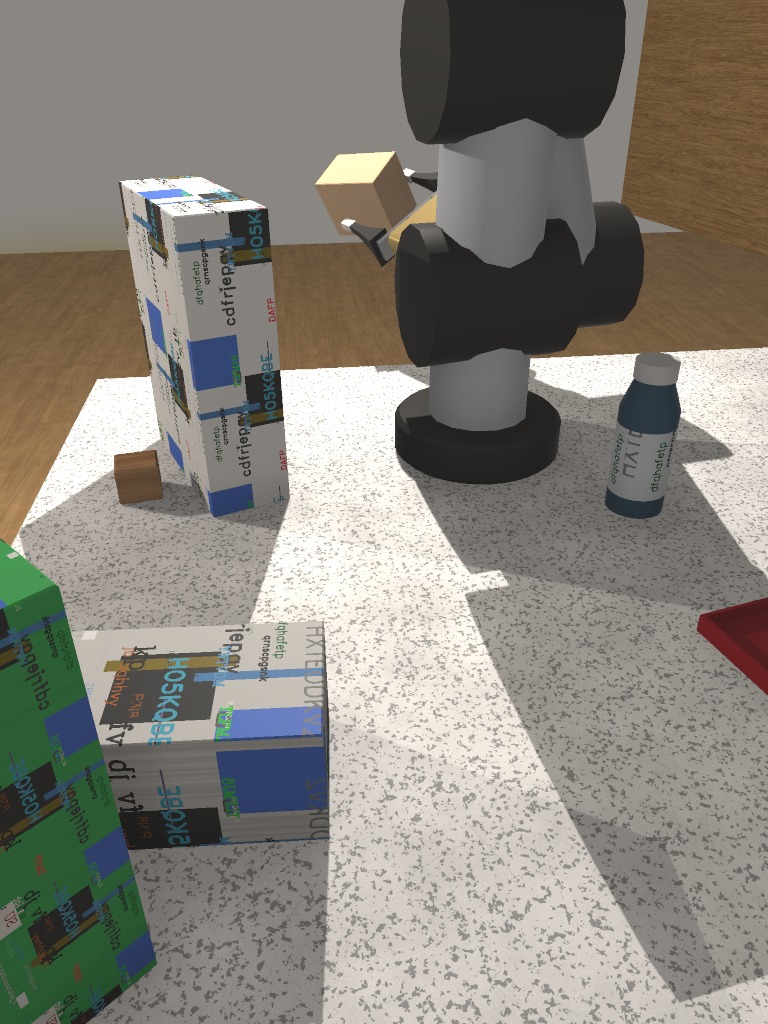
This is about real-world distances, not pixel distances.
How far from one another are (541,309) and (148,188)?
0.977 feet

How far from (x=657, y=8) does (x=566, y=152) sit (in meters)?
5.181

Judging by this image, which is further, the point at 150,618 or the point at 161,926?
the point at 150,618

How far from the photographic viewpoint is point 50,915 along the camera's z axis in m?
0.264

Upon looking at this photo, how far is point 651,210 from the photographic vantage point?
511.7 cm

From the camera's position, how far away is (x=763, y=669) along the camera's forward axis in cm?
44.1

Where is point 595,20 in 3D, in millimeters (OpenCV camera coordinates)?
(130, -301, 497)

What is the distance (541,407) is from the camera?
69.0cm

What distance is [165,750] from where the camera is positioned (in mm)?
329

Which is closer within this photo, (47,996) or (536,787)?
(47,996)

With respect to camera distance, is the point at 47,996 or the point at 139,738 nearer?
the point at 47,996

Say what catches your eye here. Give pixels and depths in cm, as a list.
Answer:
- box (212, 731): 33.2 cm
- bottle (645, 438): 56.7 cm

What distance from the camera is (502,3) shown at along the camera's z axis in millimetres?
482

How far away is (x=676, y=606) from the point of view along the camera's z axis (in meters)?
0.508

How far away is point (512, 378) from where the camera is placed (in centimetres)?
63.5

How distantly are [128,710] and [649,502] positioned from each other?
40.3cm

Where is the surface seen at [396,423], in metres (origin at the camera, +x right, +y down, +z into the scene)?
(0.010, -0.074, 0.677)

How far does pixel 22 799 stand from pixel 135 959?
0.106m
